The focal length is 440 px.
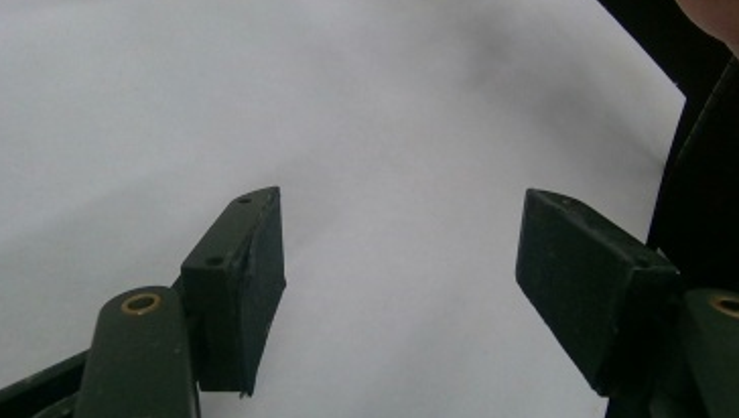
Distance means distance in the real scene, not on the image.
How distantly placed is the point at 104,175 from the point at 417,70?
0.176m

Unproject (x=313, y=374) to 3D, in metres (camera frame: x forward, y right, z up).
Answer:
(0.147, -0.019, -0.056)

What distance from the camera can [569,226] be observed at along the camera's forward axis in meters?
0.088

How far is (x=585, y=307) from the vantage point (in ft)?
0.270

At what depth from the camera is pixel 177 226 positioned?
146 millimetres

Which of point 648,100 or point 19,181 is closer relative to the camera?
point 19,181

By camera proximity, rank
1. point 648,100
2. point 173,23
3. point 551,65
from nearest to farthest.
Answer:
point 173,23 → point 551,65 → point 648,100

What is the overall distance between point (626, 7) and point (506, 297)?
461mm

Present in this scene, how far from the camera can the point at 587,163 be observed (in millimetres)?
310

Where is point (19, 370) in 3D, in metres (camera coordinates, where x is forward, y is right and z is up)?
(0.109, -0.090, -0.041)

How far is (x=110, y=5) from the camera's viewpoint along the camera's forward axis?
171 mm

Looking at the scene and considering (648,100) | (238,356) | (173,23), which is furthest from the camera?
(648,100)

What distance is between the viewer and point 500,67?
0.306 meters

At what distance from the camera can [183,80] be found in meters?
0.173

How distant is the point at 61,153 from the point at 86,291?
47 mm

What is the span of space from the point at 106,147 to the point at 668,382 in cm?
16.2

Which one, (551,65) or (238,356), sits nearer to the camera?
(238,356)

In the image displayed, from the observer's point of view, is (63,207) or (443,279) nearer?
(63,207)

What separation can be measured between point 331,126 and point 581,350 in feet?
0.481

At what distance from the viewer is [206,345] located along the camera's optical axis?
7.2 centimetres

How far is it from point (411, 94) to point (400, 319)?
127 millimetres

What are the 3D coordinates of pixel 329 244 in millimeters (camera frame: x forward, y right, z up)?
(173, -16, -14)

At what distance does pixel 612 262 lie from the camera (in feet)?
0.249
